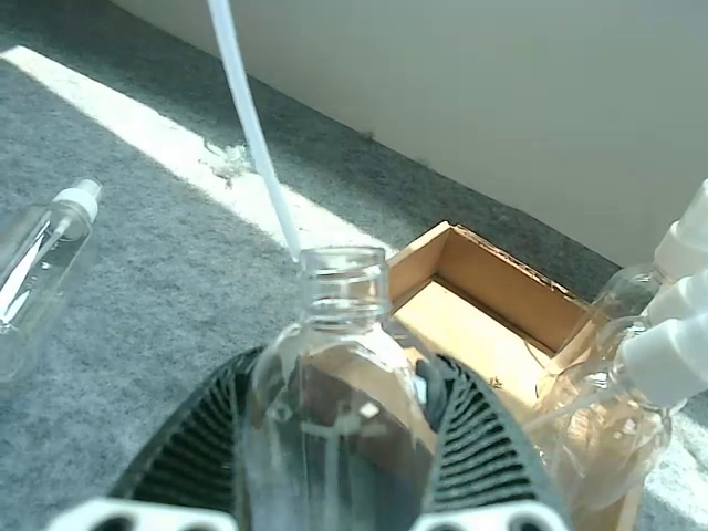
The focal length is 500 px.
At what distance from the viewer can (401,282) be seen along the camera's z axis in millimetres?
306

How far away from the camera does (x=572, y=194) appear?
0.433 metres

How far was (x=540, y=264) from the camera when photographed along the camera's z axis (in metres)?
0.403

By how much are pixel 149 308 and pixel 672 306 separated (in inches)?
9.38

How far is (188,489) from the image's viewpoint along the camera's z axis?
0.082 meters

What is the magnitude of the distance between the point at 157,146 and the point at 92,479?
0.266 m

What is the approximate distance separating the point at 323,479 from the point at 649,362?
4.29 inches

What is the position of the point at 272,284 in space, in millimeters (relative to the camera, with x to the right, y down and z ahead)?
(-57, 12, 301)

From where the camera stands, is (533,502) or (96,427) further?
(96,427)

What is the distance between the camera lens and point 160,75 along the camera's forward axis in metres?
0.482

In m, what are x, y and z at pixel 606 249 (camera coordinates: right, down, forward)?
(0.211, -0.014, 0.439)

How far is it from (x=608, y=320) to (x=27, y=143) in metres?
0.382

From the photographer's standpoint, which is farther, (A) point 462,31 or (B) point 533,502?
(A) point 462,31

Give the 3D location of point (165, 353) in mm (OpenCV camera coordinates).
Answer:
(-98, 43, 244)

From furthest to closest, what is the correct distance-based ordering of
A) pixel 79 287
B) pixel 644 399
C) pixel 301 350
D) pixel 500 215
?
1. pixel 500 215
2. pixel 79 287
3. pixel 644 399
4. pixel 301 350

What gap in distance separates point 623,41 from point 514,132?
0.103 meters

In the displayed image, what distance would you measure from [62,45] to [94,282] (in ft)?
1.092

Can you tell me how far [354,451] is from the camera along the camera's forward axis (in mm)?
100

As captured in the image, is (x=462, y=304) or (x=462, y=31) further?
(x=462, y=31)

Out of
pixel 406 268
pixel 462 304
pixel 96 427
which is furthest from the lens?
pixel 462 304

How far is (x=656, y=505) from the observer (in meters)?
0.253

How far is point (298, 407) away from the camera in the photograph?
9.9cm

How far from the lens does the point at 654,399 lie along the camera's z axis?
0.156 metres
